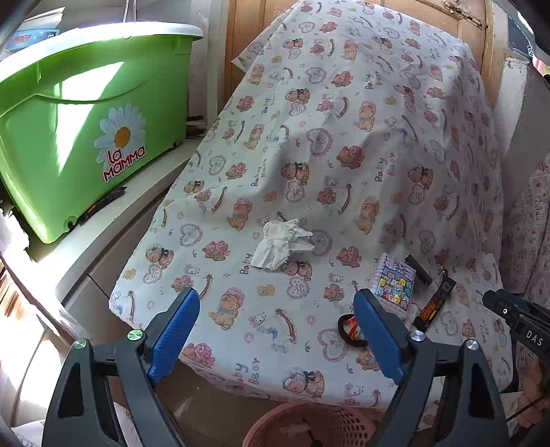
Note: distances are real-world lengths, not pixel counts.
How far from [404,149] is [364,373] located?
0.253m

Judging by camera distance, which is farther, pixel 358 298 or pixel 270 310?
pixel 270 310

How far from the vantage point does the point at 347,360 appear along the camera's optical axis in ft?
0.560

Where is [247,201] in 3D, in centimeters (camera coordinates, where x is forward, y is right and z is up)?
(27.5, -3.5, 2.8)

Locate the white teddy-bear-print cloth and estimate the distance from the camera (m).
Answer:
(348, 153), 0.244 m

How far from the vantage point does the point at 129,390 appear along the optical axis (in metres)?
0.038

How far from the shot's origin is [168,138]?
1.295ft

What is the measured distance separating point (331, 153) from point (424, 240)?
183mm

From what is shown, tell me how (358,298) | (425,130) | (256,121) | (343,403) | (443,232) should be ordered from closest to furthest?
(358,298) < (343,403) < (425,130) < (443,232) < (256,121)

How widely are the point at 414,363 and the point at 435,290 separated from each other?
0.244 metres

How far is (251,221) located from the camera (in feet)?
0.947

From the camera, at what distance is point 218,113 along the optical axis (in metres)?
0.442

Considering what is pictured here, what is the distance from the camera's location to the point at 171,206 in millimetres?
282

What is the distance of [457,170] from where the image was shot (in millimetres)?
226

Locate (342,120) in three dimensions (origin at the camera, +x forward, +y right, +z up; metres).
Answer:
(0.249, 0.086, 0.134)

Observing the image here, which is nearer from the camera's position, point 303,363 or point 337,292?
point 303,363

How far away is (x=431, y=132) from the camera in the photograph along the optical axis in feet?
0.737

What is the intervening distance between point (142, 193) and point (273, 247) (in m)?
0.232
